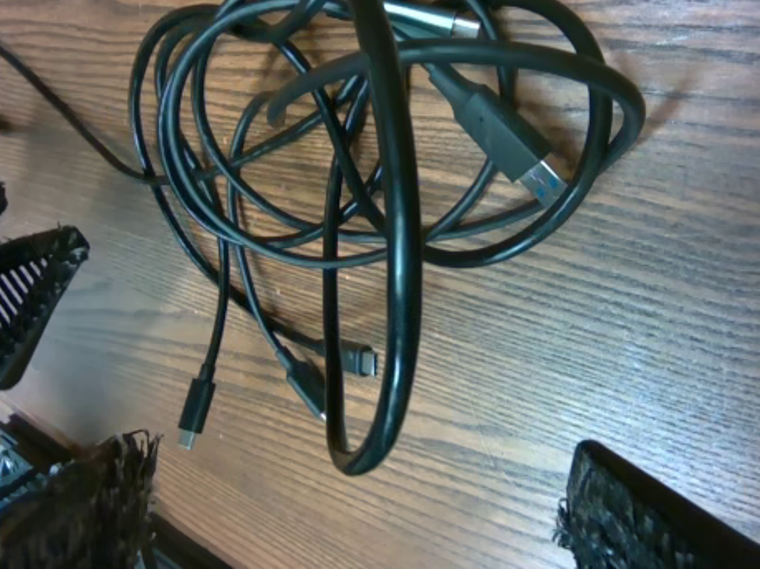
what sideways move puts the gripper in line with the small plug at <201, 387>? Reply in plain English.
Taken left-right from the claw, the small plug at <201, 387> is located 8.8 cm left.
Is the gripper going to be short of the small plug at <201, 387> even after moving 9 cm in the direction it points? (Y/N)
Y
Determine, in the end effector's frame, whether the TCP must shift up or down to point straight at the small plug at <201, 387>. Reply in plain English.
In the gripper's own frame, the vertical direction toward the small plug at <201, 387> is down.
